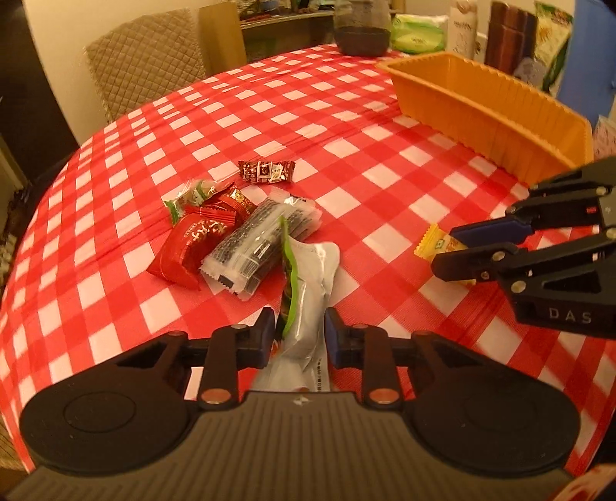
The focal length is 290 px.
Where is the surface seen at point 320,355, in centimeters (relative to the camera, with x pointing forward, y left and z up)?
(13.8, -1.1, -5.7)

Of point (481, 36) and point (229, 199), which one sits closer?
point (229, 199)

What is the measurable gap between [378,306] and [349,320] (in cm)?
2.1

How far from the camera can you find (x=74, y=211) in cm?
27.3

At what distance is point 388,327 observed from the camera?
6.47 inches

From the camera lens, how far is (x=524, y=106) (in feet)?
0.960

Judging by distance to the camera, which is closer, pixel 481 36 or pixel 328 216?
pixel 328 216

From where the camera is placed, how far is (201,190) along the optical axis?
0.230 m

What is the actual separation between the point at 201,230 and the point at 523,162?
303 millimetres

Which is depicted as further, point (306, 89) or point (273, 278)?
point (306, 89)

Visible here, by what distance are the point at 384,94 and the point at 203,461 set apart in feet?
1.452

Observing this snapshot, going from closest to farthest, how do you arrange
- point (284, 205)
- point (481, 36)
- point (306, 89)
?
point (284, 205) → point (306, 89) → point (481, 36)

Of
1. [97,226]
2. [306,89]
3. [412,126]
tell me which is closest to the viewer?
[97,226]

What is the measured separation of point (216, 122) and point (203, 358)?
0.343m

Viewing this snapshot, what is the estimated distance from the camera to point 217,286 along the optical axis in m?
0.194

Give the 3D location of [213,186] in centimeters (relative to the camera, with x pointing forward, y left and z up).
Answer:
(23.9, 7.4, 4.9)

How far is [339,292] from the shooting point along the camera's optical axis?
18.4 centimetres

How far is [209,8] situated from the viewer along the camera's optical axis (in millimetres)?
824

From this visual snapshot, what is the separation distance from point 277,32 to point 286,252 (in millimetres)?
1467

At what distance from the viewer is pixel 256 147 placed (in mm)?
299

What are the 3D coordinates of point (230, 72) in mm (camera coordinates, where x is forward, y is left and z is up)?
(504, 143, 349)

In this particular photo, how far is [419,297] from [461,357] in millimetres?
103

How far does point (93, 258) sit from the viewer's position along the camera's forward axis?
21.6 centimetres
